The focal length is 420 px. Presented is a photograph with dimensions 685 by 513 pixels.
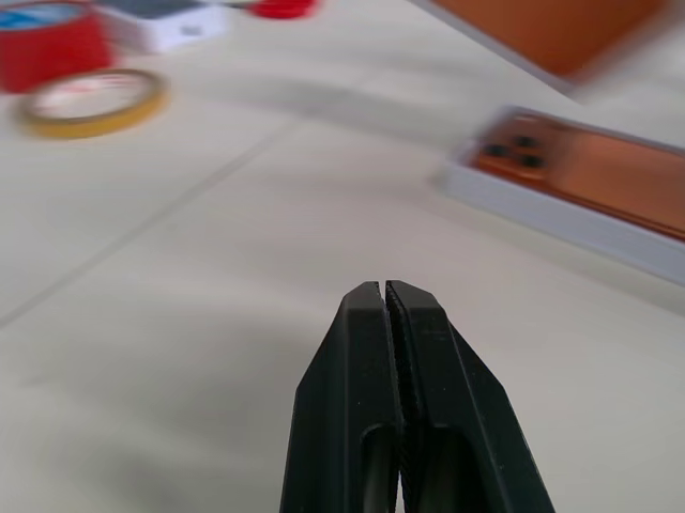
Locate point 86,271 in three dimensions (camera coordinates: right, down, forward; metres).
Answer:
(-0.126, 0.007, 0.206)

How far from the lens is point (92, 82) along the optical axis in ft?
1.16

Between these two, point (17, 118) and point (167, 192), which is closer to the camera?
point (167, 192)

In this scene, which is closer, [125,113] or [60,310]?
[60,310]

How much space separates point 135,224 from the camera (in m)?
0.23

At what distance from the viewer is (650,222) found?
19.3 centimetres

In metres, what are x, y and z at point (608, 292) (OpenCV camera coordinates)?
(0.124, 0.016, 0.195)

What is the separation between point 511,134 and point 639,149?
0.228 ft

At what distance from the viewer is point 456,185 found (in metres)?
0.24

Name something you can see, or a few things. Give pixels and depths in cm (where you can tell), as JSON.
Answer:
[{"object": "box", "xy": [557, 220], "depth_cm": 21.4}, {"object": "phone", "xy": [600, 172]}]

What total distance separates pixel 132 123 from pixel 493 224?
0.876 feet

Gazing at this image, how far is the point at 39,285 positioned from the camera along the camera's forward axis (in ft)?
0.66

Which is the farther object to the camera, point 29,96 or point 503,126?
point 29,96

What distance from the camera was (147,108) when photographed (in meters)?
0.33

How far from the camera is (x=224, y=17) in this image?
504mm

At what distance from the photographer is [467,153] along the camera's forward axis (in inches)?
9.35

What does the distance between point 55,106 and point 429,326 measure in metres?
0.39

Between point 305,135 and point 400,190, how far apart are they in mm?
89
